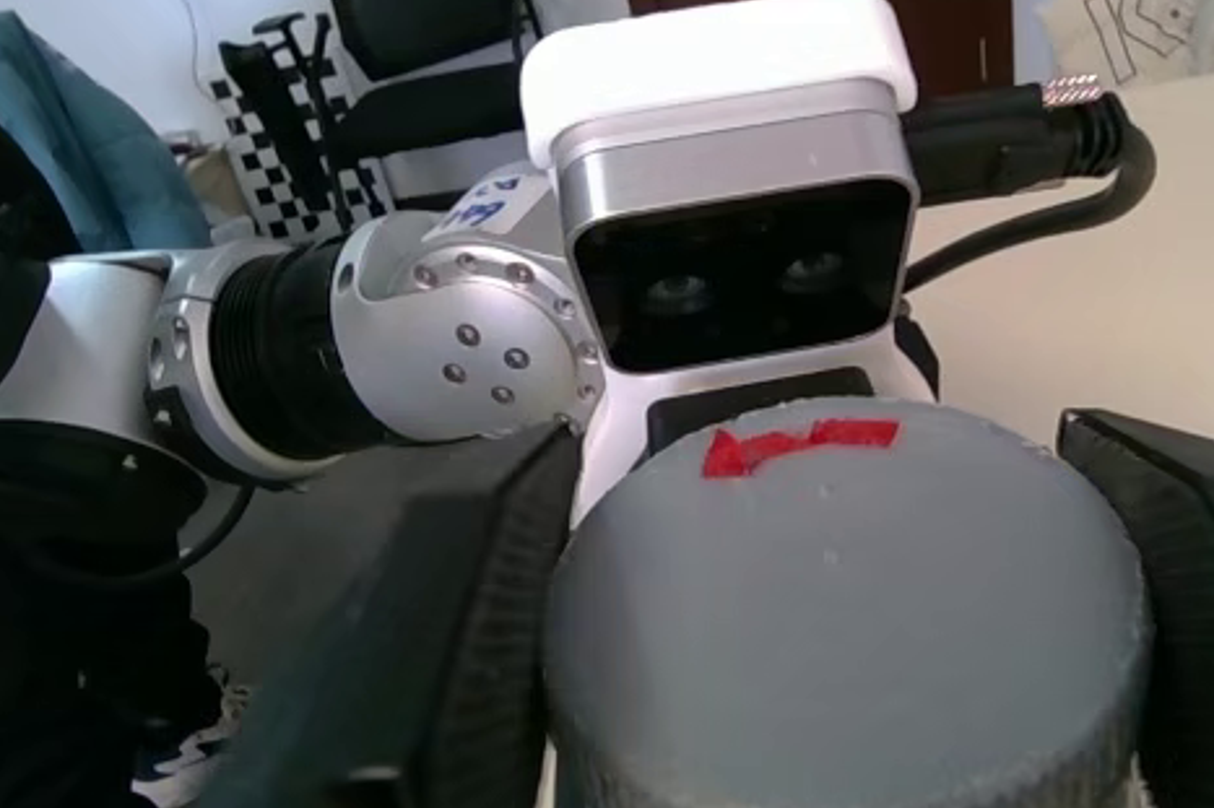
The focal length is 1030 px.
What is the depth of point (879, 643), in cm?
7.2
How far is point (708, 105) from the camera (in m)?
0.11
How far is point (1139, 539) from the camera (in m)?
0.09
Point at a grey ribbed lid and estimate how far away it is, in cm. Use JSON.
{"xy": [846, 669], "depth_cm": 7.0}
